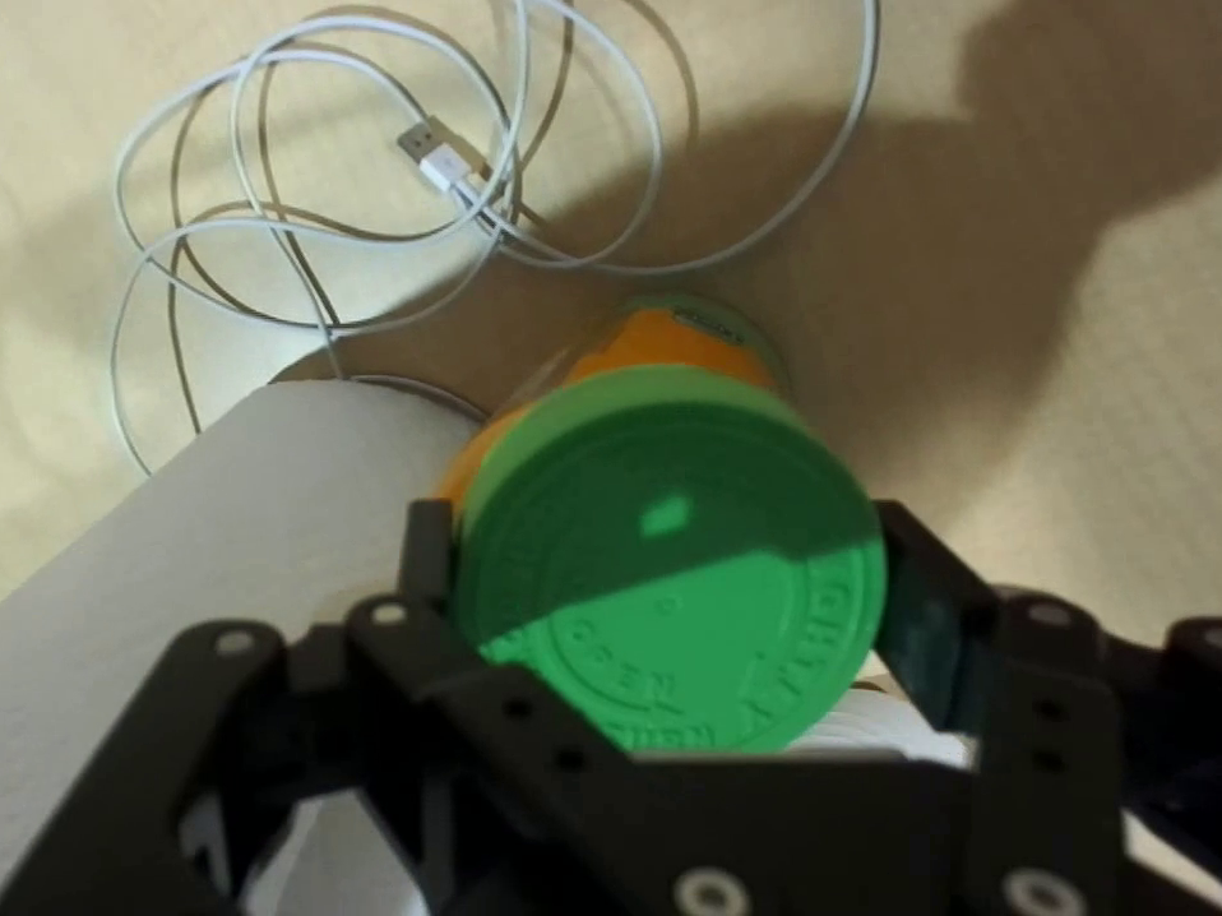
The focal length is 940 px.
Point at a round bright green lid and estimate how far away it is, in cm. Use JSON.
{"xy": [670, 544], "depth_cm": 15.2}
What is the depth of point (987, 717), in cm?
9.4
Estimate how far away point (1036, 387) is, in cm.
31.1
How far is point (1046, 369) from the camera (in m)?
0.308
